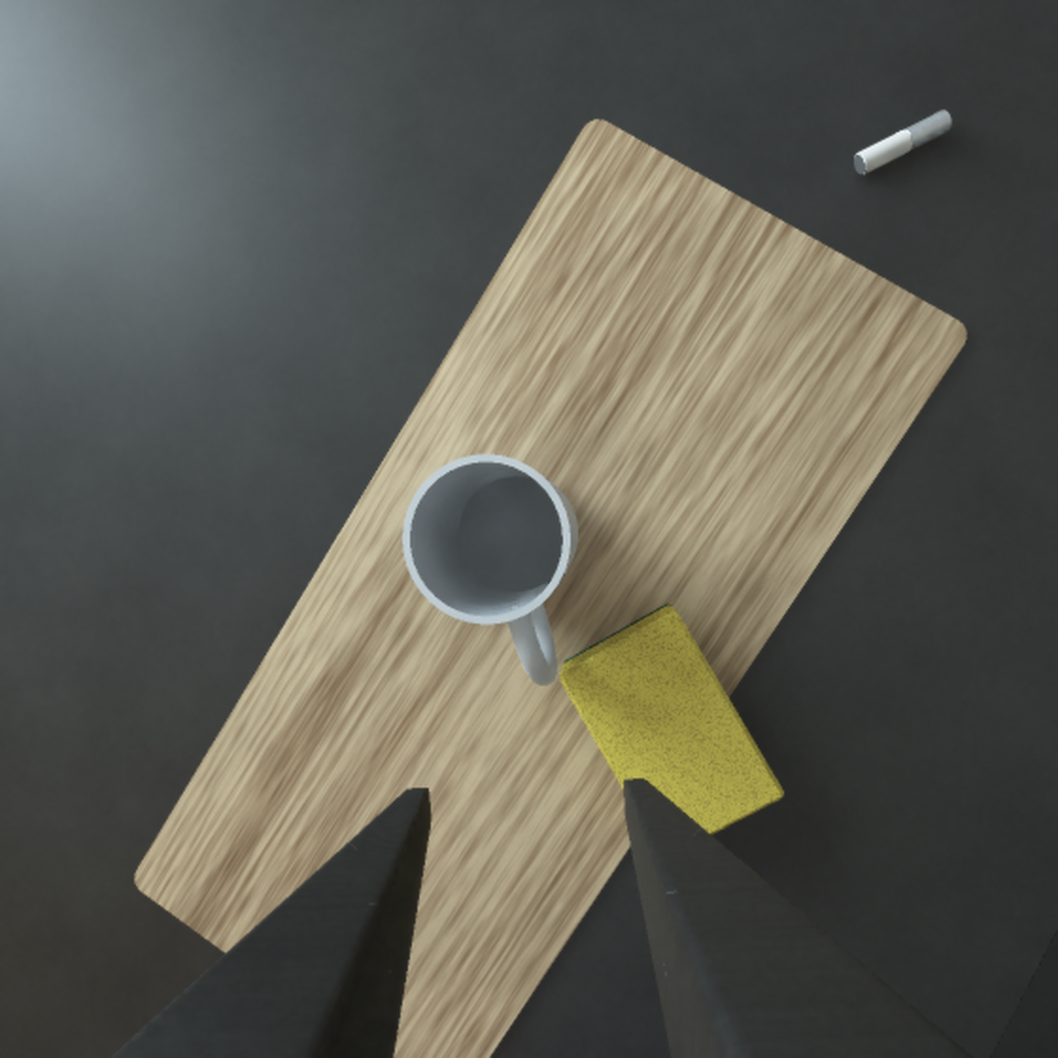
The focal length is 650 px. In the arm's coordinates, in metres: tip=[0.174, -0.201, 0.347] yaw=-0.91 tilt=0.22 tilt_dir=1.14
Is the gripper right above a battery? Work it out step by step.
Battery: pixel (902, 142)
Spot straight below the gripper: (580, 594)
Offset right in the picture ≈ 0.165 m
Offset up in the picture ≈ 0.216 m
Picture right, in the arm's axes = (cos(yaw), sin(yaw)) = (cos(-0.91), sin(-0.91)) = (0.614, -0.790)
Picture up, in the arm's axes = (-sin(yaw), cos(yaw)) = (0.790, 0.614)
Move = offset right × picture right + offset up × picture up = 0.165 × (0.614, -0.790) + 0.216 × (0.790, 0.614) = (0.272, 0.002) m
New position = tip + move = (0.174, -0.201) + (0.272, 0.002) = (0.446, -0.199) m
Length of the move = √(0.272² + 0.002²) = 0.272 m
Lined up (within 0.02 m)? 0.272 ≥ 0.02, so no
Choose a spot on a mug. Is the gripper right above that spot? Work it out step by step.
Mug: pixel (494, 548)
Spot straight below the gripper: (580, 594)
Offset right in the picture ≈ -0.045 m
Offset up in the picture ≈ 0.026 m
Picture right, in the arm's axes = (cos(yaw), sin(yaw)) = (cos(-0.91), sin(-0.91)) = (0.614, -0.790)
Picture up, in the arm's axes = (-sin(yaw), cos(yaw)) = (0.790, 0.614)
Move = offset right × picture right + offset up × picture up = -0.045 × (0.614, -0.790) + 0.026 × (0.790, 0.614) = (-0.007, 0.052) m
New position = tip + move = (0.174, -0.201) + (-0.007, 0.052) = (0.167, -0.149) m
Length of the move = √((-0.007)² + 0.052²) = 0.052 m
Lined up (within 0.02 m)? 0.052 ≥ 0.02, so no
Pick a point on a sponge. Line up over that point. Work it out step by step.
Sponge: pixel (669, 720)
Spot straight below the gripper: (580, 594)
Offset right in the picture ≈ 0.041 m
Offset up in the picture ≈ -0.058 m
Picture right, in the arm's axes = (cos(yaw), sin(yaw)) = (cos(-0.91), sin(-0.91)) = (0.614, -0.790)
Picture up, in the arm's axes = (-sin(yaw), cos(yaw)) = (0.790, 0.614)
Move = offset right × picture right + offset up × picture up = 0.041 × (0.614, -0.790) + (-0.058) × (0.790, 0.614) = (-0.021, -0.068) m
New position = tip + move = (0.174, -0.201) + (-0.021, -0.068) = (0.153, -0.269) m
Length of the move = √((-0.021)² + (-0.068)²) = 0.071 m
Lined up to begin with (within 0.02 m)? 0.071 ≥ 0.02, so no
